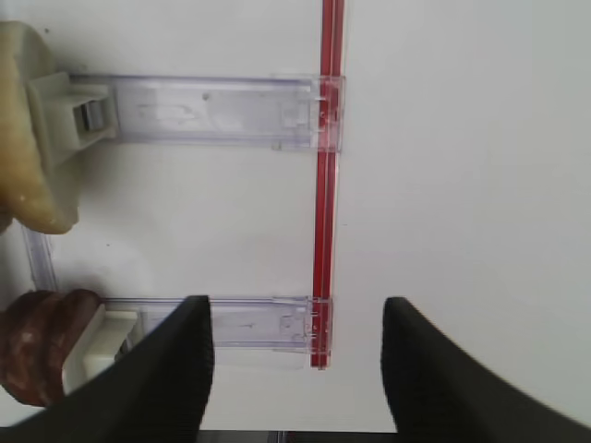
Query: Which is the far one, the point at <191, 282> or the point at <425, 70>?
Result: the point at <191, 282>
Query: Which object has the greater depth, the point at <474, 378> or the point at <283, 369>?
Result: the point at <283, 369>
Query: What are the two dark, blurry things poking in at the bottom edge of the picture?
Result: The gripper's fingers
Query: Estimate the distance from the camera to the desk at <462, 185>. Use centimeters. Say it as you would aloud.
Result: twenty-five centimetres
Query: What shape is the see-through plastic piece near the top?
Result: Rectangular
Query: depth of the point at <247, 281>
Use centimeters. Say it as you would aloud.
Result: twenty-seven centimetres
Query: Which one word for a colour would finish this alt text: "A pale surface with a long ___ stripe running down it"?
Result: Red
